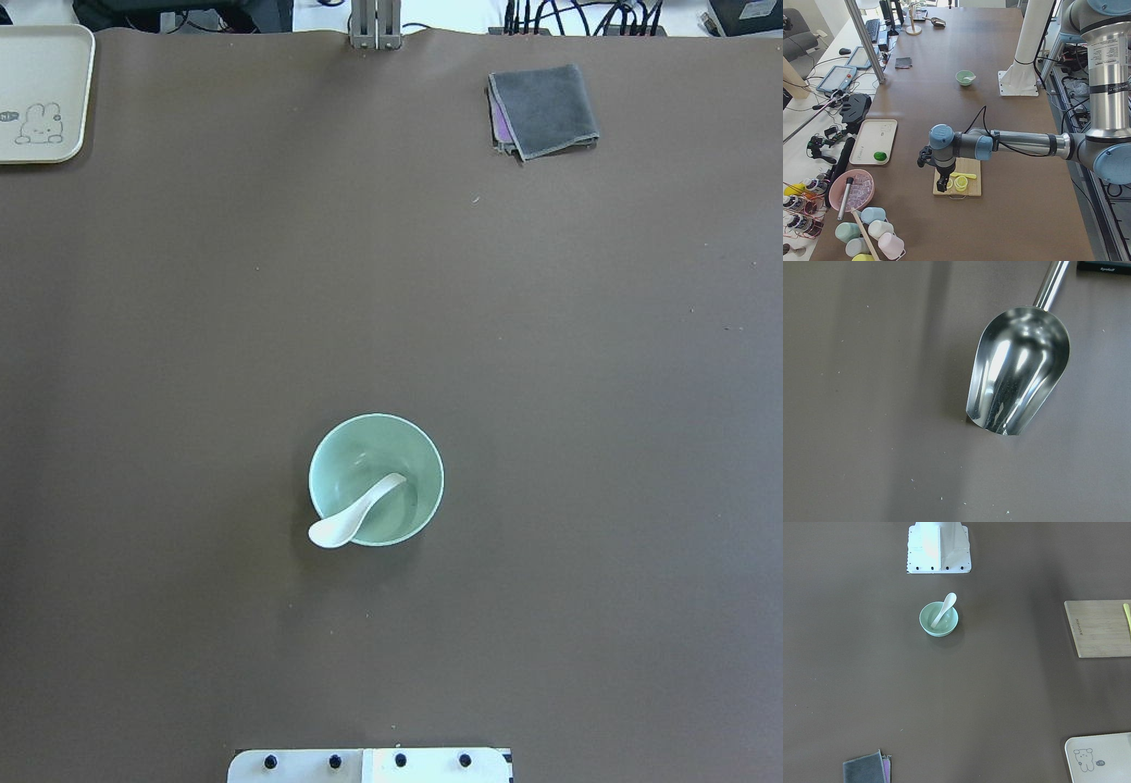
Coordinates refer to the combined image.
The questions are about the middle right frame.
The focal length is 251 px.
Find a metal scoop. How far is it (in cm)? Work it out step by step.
Position in the image: (1019, 372)
Opposite edges: (982, 334), (1069, 355)
Size in the image = √((1069 - 982)² + (355 - 334)²) = 89 px
Real size ≈ 9.6 cm
Distance from the camera = focal length · real size / size in the image = 251 · 9.6 / 89 = 27.1 cm
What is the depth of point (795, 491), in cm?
33.0
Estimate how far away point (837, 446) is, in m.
0.328
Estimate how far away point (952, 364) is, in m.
0.320
